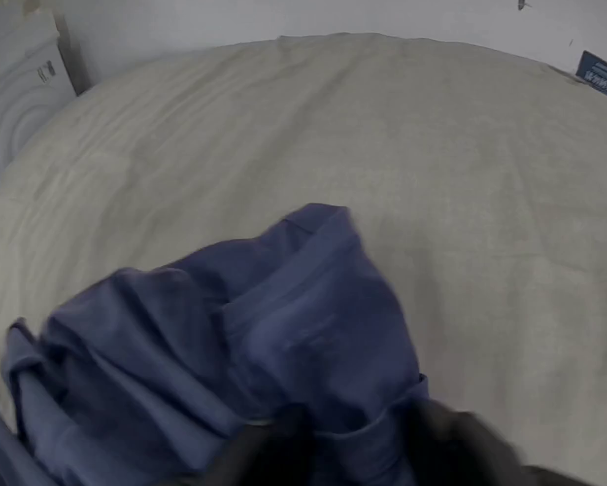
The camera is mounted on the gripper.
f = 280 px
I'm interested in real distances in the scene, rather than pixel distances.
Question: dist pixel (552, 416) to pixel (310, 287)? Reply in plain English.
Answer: The 3D distance between pixel (552, 416) and pixel (310, 287) comes to 129 mm.

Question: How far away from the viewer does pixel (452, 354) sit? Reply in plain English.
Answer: The camera is separated from pixel (452, 354) by 103 mm.

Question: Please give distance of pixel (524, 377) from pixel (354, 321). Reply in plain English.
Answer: A string stretched from pixel (524, 377) to pixel (354, 321) would measure 84 mm.

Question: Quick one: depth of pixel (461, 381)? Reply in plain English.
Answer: The estimated depth of pixel (461, 381) from the camera is 94 mm.

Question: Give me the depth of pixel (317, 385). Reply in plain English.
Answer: The range from the camera to pixel (317, 385) is 99 mm.

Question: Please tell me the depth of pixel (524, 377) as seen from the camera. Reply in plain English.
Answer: The z-distance from the camera to pixel (524, 377) is 87 mm.

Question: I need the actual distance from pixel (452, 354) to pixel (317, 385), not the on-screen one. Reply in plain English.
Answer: The distance of pixel (452, 354) from pixel (317, 385) is about 60 mm.

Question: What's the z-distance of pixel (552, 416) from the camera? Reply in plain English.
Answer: Relative to the camera, pixel (552, 416) sits at a depth of 72 mm.

